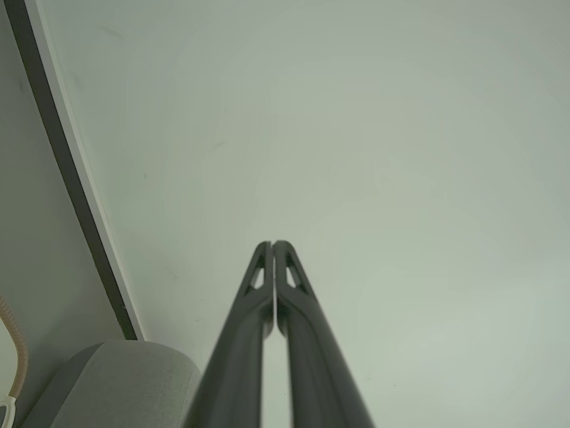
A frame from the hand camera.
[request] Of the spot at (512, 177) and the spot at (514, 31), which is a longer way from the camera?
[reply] The spot at (512, 177)
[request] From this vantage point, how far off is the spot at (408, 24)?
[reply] 525 millimetres
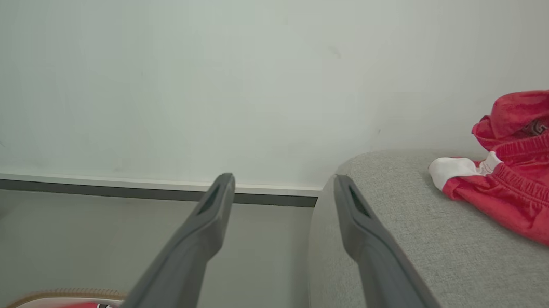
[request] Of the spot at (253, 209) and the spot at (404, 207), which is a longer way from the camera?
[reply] The spot at (253, 209)
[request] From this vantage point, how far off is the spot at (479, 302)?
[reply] 166 millimetres
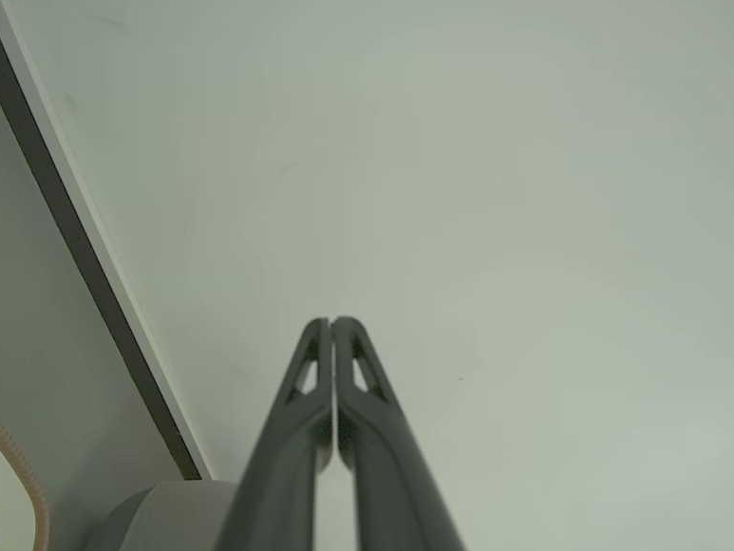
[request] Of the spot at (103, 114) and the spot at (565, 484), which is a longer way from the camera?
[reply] The spot at (565, 484)
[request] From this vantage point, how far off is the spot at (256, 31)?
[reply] 555 millimetres
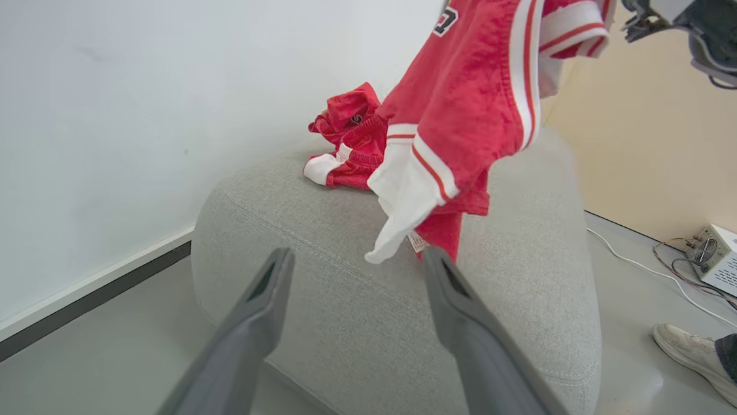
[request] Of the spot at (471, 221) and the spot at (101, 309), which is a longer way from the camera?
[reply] The spot at (101, 309)
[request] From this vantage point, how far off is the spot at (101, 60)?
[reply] 434 millimetres
